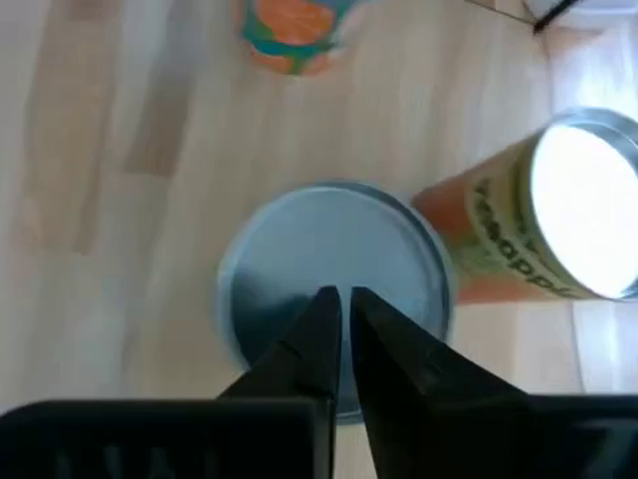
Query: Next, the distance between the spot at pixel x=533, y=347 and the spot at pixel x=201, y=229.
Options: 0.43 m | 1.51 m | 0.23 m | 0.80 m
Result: 0.23 m
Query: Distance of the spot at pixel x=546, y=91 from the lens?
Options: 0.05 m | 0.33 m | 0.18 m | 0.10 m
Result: 0.33 m
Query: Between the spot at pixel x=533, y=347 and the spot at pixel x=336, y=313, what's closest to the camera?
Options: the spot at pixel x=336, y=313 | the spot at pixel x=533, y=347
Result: the spot at pixel x=336, y=313
